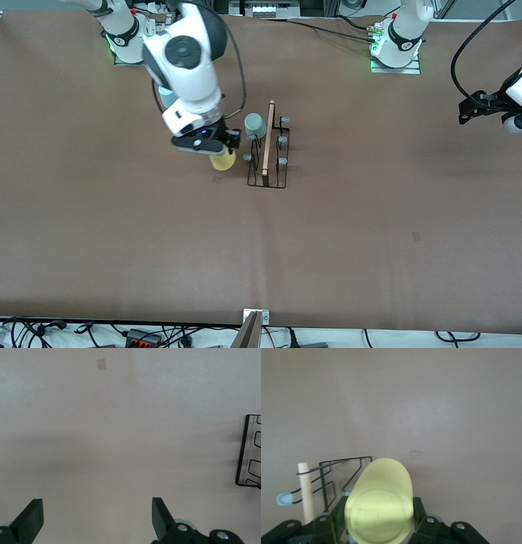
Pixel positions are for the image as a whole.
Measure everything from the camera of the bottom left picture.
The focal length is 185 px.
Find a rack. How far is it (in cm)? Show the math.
Pixel: (248, 451)
Endpoints: (248, 415), (248, 486)
Apparent size = 486 - 415 = 71 px
Actual size ≈ 22.9 cm
Depth = focal length × actual size / apparent size = 185 × 22.9 / 71 = 59.7 cm
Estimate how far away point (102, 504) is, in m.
0.612
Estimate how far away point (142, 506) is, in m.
0.609
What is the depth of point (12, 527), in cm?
11.4
